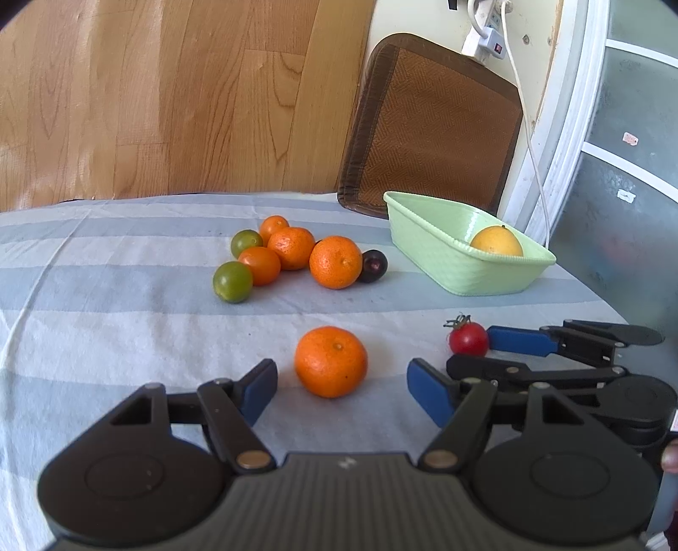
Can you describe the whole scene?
A table covered with a striped cloth holds a scattering of small orange, green and dark round fruits or tomatoes, along with a green basket that has a yellowish fruit in it. A black gripper with blue pads reaches in from the bottom, and a second similar gripper is at the right near a small red tomato. Behind the table are a wood-grain panel, a brown tray leaning upright and a frosted glass door.
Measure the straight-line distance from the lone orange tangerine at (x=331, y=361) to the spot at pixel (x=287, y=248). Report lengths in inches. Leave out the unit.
4.7
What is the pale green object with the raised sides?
It is a pale green plastic basket.
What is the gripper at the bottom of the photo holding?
Nothing, its jaws are open
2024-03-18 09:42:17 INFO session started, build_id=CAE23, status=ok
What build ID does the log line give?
The build ID in the log line is CAE23.
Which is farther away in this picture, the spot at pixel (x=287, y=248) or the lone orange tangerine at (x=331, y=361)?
spot at pixel (x=287, y=248)
